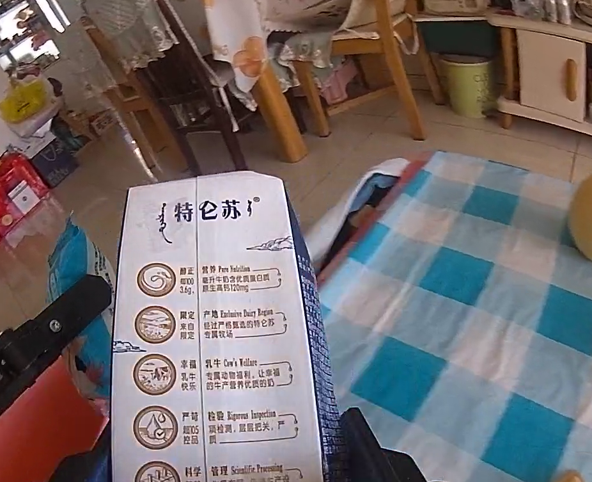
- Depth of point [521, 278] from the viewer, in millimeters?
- Point [521, 278] sits about 306 mm away.
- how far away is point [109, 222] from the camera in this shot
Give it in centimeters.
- That's 176.0 cm.
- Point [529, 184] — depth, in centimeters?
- Its depth is about 39.5 cm.
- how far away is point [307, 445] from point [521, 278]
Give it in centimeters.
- My estimate is 29.6 cm.
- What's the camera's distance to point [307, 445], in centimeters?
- I'd estimate 8.6 cm.
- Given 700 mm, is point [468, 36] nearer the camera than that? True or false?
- False
